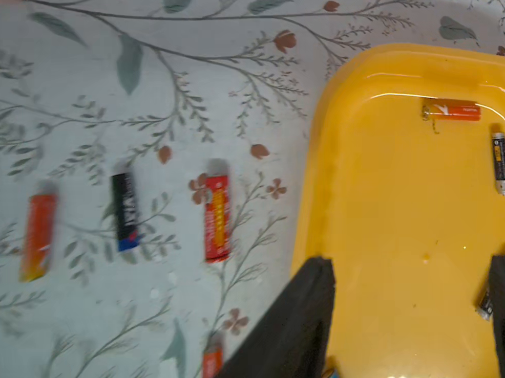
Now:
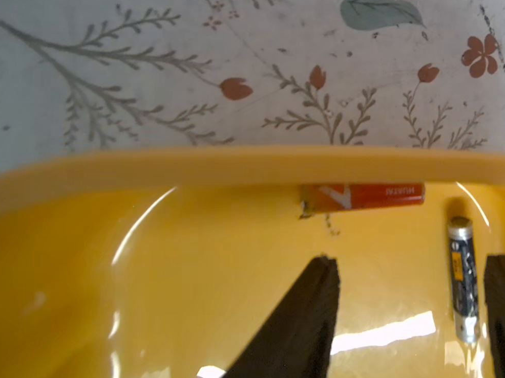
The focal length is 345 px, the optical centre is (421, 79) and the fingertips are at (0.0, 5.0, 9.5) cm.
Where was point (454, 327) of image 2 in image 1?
[496, 188]
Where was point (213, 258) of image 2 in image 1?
[387, 131]
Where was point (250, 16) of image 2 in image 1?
[401, 31]
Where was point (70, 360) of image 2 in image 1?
[330, 166]
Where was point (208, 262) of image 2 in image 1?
[385, 132]
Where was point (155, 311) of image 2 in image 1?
[363, 150]
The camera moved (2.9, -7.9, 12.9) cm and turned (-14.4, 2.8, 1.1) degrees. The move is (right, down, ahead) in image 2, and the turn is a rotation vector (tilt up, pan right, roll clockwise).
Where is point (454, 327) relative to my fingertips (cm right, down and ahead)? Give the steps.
Match in image 1: (496, 188)
Lens distortion: small
With the camera's turn undone = (496, 188) rotated by (14.4, -2.8, -1.1) degrees = (477, 96)
Disparity in y = 96 - 327 = -231 px
Pixels from centre = 96 - 79 = 17 px
Depth = (focal length * move down - pixels from centre * move ahead) / disparity = (345 * (-7.9) - 17 * 12.9) / (-231) = (-2725.5 - 219.3) / (-231) = -2944.8 / (-231) = 12.7 cm
Right of the camera ≈ 1.3 cm
Down from the camera ≈ 8.6 cm
Offset = (right, down, depth) - fingertips = (1.3, 8.6, 12.7) - (0.0, 5.0, 9.5) = (1.3, 3.6, 3.2) cm
Between the fingers? no
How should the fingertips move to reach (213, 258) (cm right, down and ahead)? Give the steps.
Match in image 1: (387, 131)
Lens distortion: small
With the camera's turn undone = (387, 131) rotated by (14.4, -2.8, -1.1) degrees = (370, 45)
Disparity in y = 45 - 258 = -213 px
Pixels from centre = 45 - 79 = -34 px
Depth = (focal length * move down - pixels from centre * move ahead) / disparity = (345 * (-7.9) - (-34) * 12.9) / (-213) = (-2725.5 - (-438.6)) / (-213) = -2286.9 / (-213) = 10.7 cm
Right of the camera ≈ -6.4 cm
Down from the camera ≈ 5.3 cm
Offset = (right, down, depth) - fingertips = (-6.4, 5.3, 10.7) - (0.0, 5.0, 9.5) = (-6.4, 0.3, 1.2) cm
Between the fingers? no
